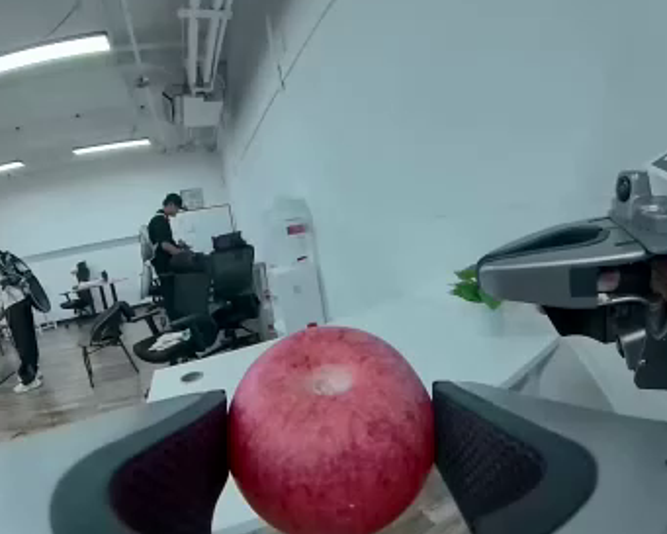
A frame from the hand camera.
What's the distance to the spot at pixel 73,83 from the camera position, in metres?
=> 2.50 meters.
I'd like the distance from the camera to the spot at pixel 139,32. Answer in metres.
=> 2.26 meters.
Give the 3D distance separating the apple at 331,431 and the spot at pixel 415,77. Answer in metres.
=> 1.07 meters.
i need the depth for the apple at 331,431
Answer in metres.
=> 0.07 meters.
